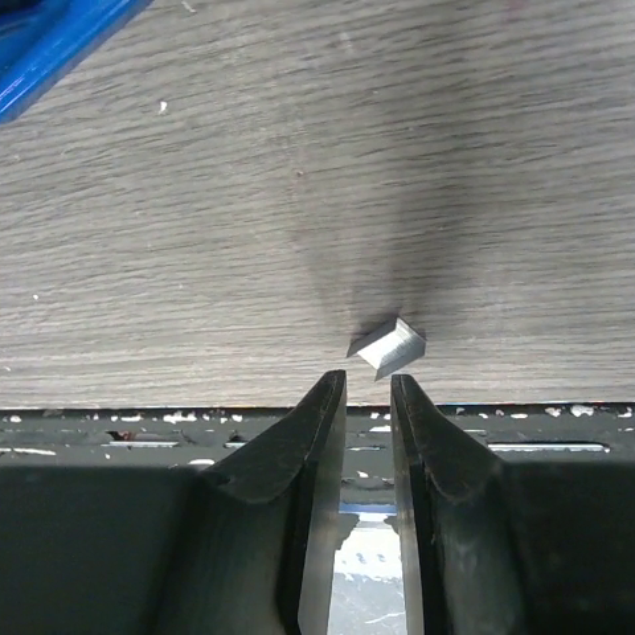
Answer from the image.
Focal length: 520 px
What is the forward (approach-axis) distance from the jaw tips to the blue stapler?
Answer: roughly 2.9 cm
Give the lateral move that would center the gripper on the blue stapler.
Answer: left by 7.1 cm
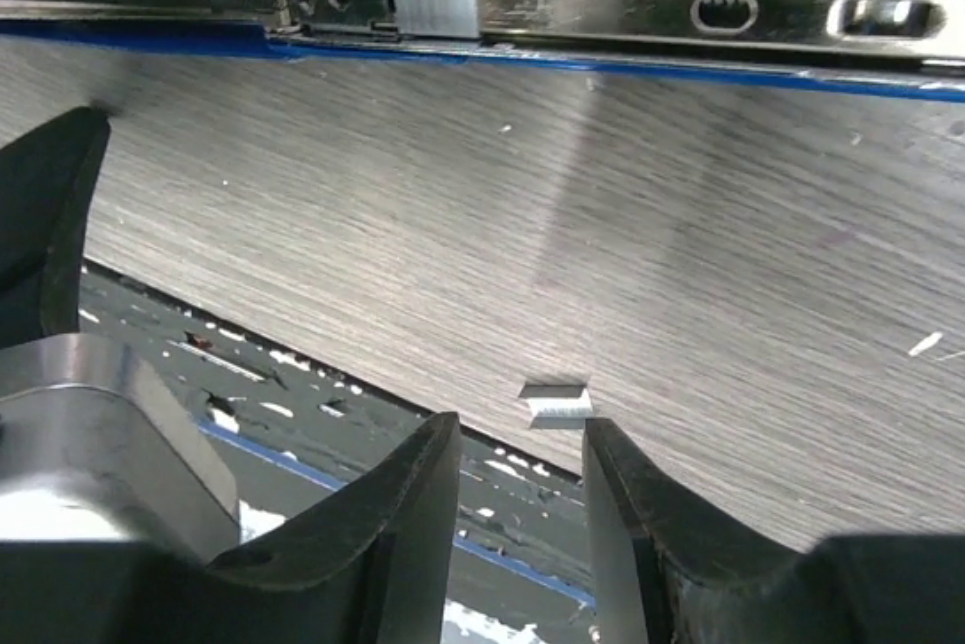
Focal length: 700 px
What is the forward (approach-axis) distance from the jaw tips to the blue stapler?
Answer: roughly 1.7 cm
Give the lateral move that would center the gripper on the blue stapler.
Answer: right by 6.3 cm
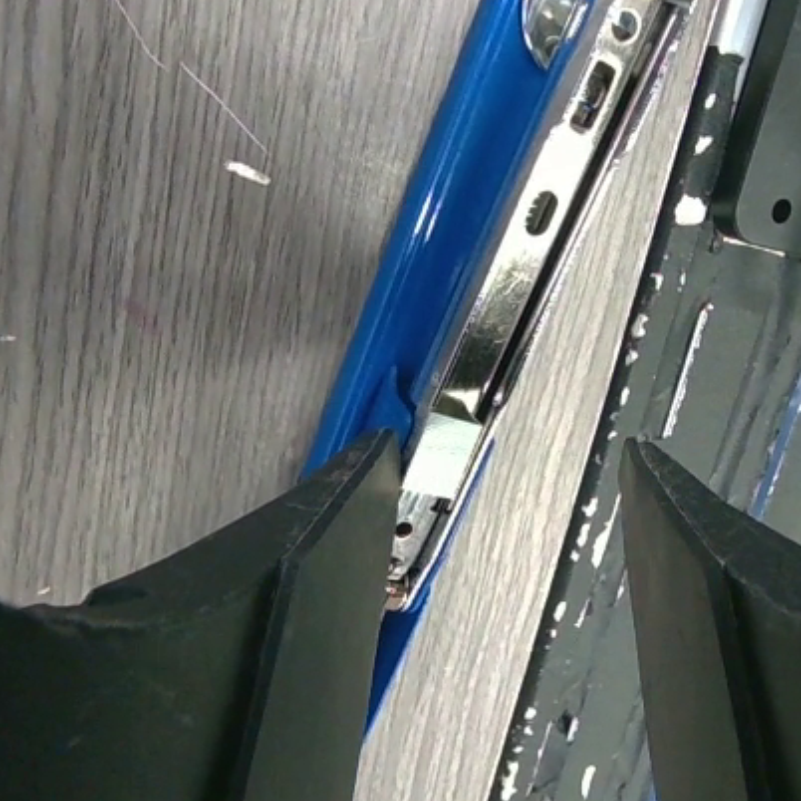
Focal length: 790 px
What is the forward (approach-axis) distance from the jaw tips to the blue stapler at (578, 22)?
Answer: roughly 6.2 cm
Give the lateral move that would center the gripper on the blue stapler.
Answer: right by 1.3 cm
